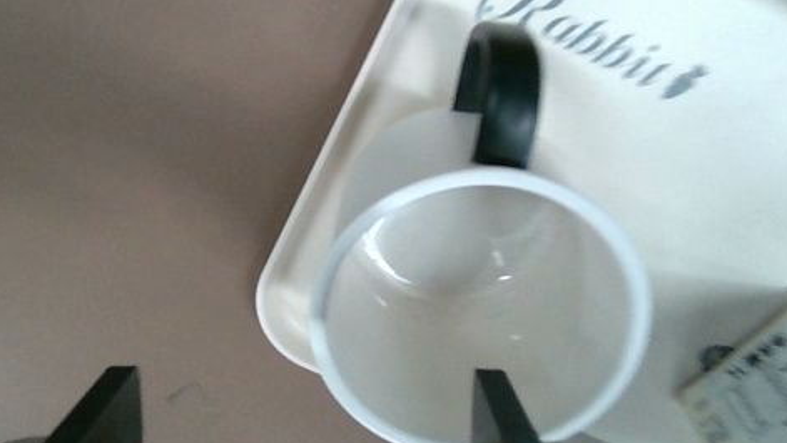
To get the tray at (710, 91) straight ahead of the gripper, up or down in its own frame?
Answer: It's up.
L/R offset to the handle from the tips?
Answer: Looks like 5.0 cm right.
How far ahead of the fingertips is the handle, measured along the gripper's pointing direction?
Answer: Still 1.1 cm.
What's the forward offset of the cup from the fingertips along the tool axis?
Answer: Roughly 10.2 cm ahead of the tips.
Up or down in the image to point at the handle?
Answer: Up in the wrist-cam view.
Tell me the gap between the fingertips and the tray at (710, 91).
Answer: approx 18.7 cm
